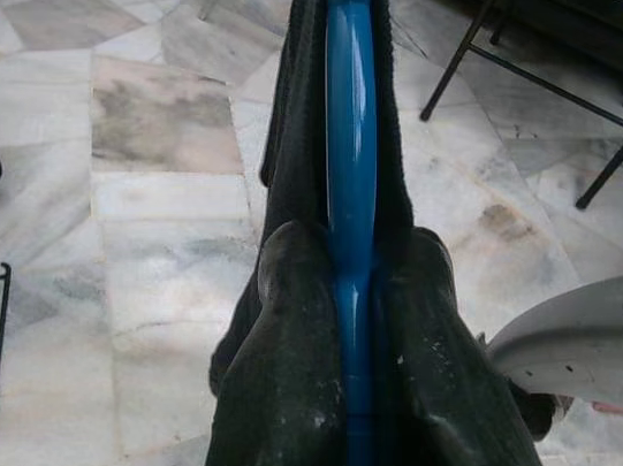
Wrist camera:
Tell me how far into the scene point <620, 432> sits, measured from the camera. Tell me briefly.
798 mm, roughly.

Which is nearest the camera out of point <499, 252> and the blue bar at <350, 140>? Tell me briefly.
Should be the blue bar at <350, 140>.

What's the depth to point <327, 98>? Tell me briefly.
Point <327, 98> sits about 85 mm away.

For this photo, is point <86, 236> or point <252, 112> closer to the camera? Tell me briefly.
Going with point <86, 236>.

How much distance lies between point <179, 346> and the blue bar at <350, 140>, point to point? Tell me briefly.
Close to 742 mm.

